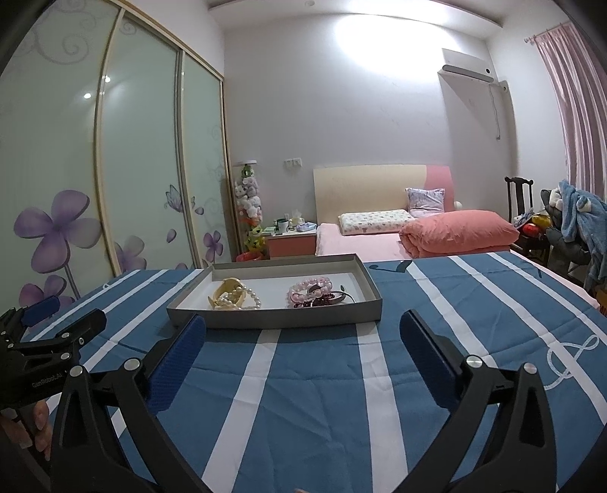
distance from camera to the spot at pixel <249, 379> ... 21.9 cm
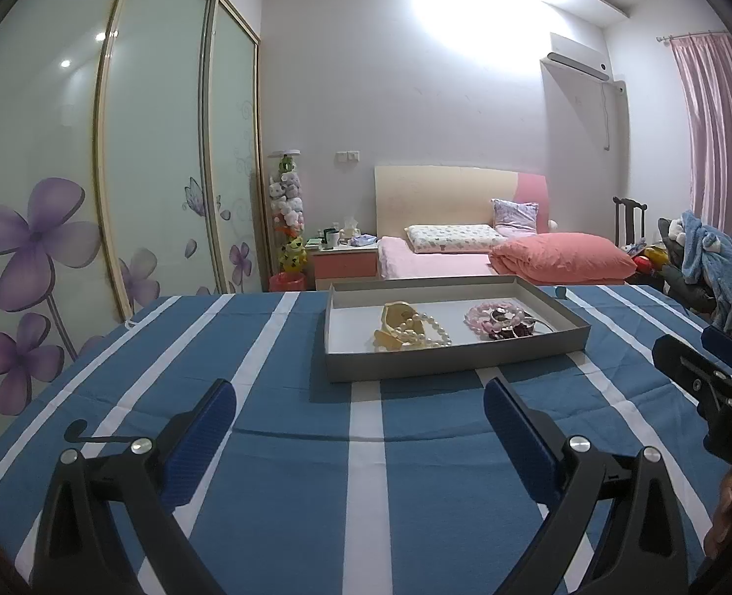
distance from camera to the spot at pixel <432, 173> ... 210.3 cm
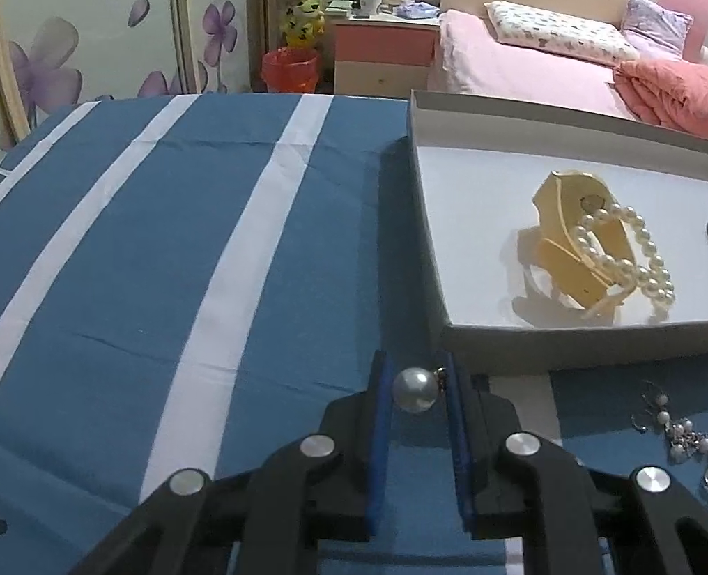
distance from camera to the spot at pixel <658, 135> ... 27.8 cm
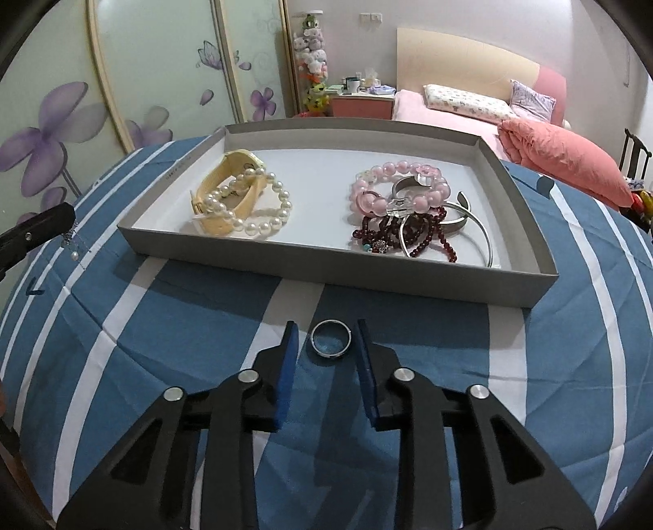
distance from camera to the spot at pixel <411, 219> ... 16.2 cm
